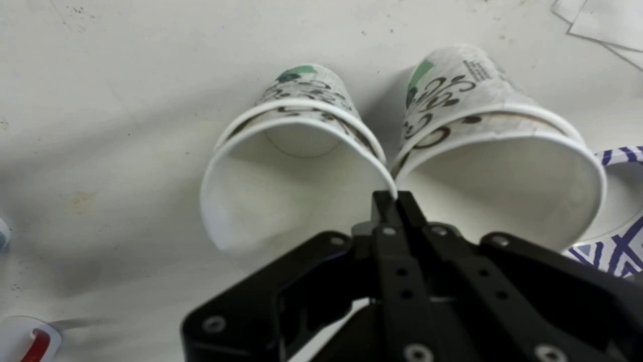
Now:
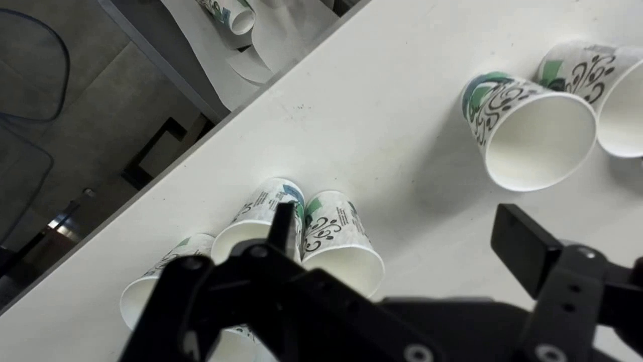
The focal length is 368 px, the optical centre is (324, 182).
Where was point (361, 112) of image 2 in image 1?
[172, 51]
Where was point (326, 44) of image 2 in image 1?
out of view
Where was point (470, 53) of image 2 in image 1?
[335, 20]
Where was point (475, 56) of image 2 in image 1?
[341, 27]
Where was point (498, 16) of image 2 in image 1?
out of view
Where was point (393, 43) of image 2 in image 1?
out of view
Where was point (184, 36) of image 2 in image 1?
out of view
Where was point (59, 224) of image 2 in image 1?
out of view
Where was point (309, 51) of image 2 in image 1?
out of view
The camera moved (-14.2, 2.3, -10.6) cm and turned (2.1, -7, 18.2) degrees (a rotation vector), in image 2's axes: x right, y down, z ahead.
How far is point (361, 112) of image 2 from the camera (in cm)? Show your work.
Match in image 1: (172, 51)
Lens distortion: small
Corrected for the turn = (172, 51) rotated by (-2.1, 7, -18.2) degrees = (194, 115)
Shift in x = 194 - 361 = -167 px
Pixels from centre = 194 - 324 = -130 px
Depth = (focal length · move right - pixels from centre · move ahead) / shift = (368 · (-14.2) - (-130) · (-10.6)) / (-167) = (-5225.6 - 1378) / (-167) = -6603.6 / (-167) = 39.5 cm
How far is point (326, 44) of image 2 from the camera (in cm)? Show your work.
Match in image 1: out of view, so can't triangulate
Depth by eye ≈ 35.9 cm
